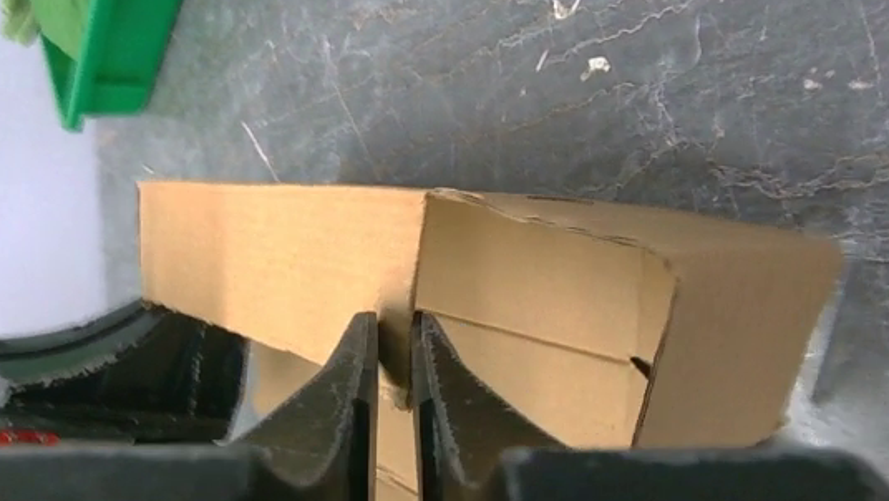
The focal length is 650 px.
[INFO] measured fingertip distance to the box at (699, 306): 6.5 cm.
